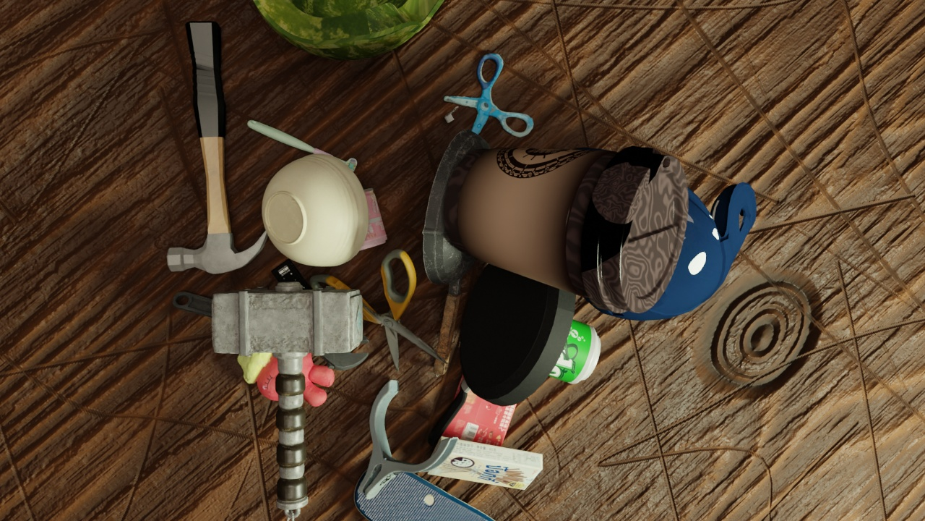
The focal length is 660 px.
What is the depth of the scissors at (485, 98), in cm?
94.4
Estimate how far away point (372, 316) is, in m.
0.88
